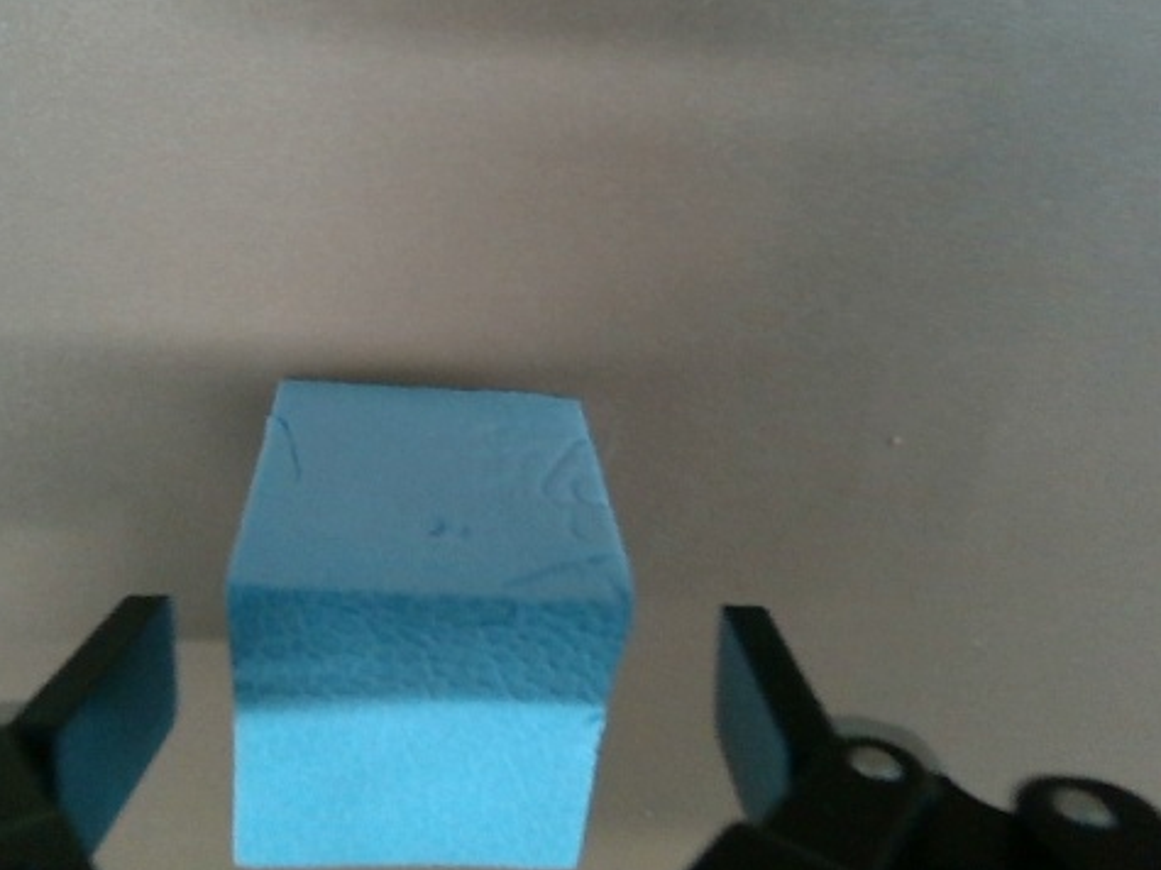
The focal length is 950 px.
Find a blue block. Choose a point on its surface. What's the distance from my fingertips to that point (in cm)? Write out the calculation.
Where the fingertips would meet: pixel (446, 661), depth ≈ 16.4 cm
Blue block: pixel (431, 599), depth ≈ 12.9 cm
Forward = object depth - fingertip depth = 12.9 - 16.4 = -3.5 cm
Right of the fingertips ≈ 0.0 cm
Down from the fingertips ≈ -2.2 cm
Straight-line distance = √(forward² + right² + down²) = √((-3.5)² + 0.0² + (-2.2)²) = 4.1 cm
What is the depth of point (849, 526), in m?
0.203
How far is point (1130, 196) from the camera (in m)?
0.177
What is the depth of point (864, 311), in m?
0.182
